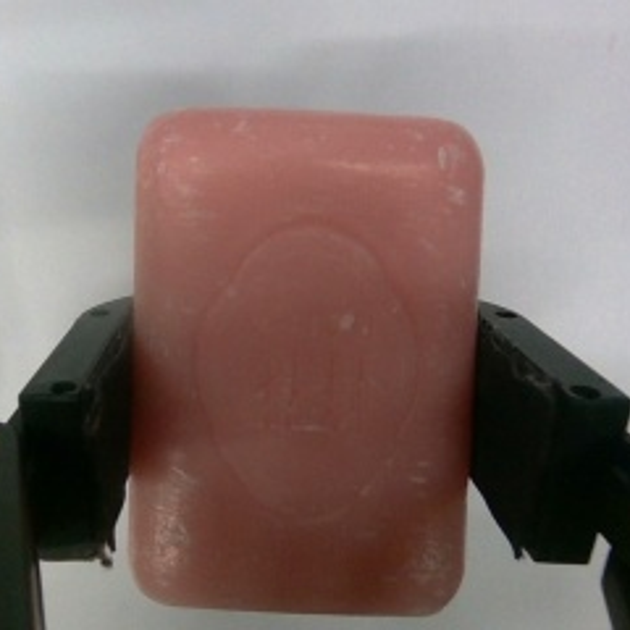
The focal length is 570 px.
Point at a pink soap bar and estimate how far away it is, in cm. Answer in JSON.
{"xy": [305, 250], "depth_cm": 8.3}
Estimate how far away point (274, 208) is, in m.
0.082
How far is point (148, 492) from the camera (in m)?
0.086
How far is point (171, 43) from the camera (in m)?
0.167
